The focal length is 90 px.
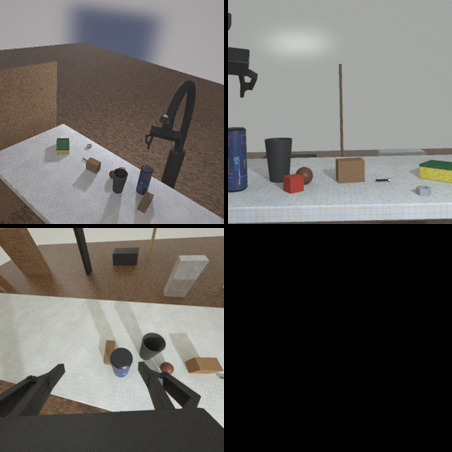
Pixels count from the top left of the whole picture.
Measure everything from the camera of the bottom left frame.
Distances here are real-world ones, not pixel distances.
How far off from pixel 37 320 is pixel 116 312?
1.434 feet

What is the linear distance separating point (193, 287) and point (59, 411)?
251.8 cm

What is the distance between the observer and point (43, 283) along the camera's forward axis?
198.8 cm

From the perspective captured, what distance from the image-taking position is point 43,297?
0.59 meters

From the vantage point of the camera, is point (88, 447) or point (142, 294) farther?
point (142, 294)

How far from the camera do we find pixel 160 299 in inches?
55.89

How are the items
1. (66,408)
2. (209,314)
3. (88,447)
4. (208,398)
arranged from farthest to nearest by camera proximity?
(66,408) > (209,314) > (208,398) > (88,447)

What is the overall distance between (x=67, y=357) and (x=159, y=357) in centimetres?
35.8

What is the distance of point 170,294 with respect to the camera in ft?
4.62

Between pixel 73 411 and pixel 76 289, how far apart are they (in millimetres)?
1942

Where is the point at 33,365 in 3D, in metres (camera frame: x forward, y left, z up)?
(0.354, 0.313, -0.100)

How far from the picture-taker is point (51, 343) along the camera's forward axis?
40.0 centimetres

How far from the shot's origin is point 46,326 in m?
0.46

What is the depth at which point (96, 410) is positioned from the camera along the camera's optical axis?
760 mm

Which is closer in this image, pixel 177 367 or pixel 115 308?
pixel 177 367

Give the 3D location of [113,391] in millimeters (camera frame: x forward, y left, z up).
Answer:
(287, -6, -168)

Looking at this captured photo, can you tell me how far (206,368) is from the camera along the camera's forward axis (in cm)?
25.5
